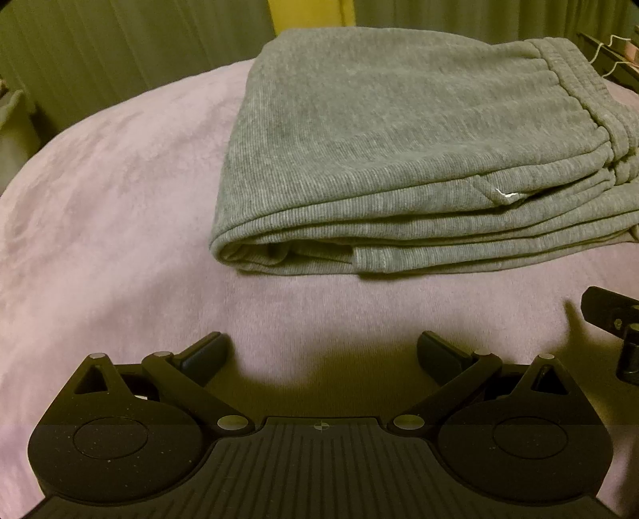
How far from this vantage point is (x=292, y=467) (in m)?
0.049

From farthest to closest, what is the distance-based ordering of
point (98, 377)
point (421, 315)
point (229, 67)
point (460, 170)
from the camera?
point (229, 67), point (421, 315), point (460, 170), point (98, 377)

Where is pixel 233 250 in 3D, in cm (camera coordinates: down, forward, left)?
(-1.0, 14.0, 4.2)

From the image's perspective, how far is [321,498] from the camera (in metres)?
0.042

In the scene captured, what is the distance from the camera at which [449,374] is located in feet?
0.340

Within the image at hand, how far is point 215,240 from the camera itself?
5.21 inches

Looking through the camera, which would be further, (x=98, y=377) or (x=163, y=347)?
(x=163, y=347)

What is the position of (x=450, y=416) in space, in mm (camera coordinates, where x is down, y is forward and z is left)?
(37, 64, -32)

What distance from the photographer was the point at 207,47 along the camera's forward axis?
0.790m

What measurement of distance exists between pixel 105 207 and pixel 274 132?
0.630 feet

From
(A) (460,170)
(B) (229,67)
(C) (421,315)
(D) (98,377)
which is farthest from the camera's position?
(B) (229,67)

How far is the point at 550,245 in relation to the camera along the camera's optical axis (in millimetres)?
138

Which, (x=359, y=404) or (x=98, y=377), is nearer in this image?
(x=98, y=377)

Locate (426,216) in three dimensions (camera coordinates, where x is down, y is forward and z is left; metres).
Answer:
(-0.025, 0.129, -0.048)

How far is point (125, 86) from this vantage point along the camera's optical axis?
2.770ft

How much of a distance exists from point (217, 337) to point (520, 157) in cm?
17.2

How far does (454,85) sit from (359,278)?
13.6cm

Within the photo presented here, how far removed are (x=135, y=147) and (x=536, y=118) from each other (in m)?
0.370

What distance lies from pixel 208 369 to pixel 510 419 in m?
0.116

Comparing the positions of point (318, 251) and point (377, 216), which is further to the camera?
point (318, 251)

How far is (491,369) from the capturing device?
79 millimetres

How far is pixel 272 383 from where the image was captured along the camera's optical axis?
136mm

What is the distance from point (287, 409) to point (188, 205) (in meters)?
0.156
